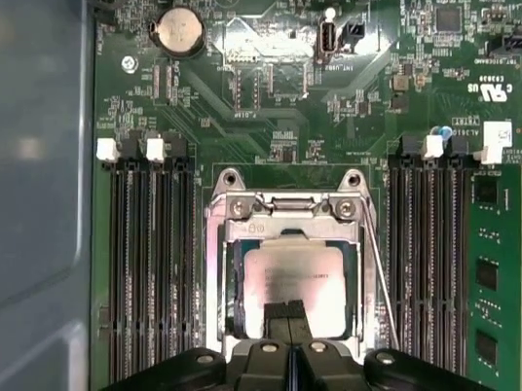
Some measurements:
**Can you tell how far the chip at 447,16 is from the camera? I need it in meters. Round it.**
0.18 m.

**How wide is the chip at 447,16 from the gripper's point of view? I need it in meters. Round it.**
0.01 m.

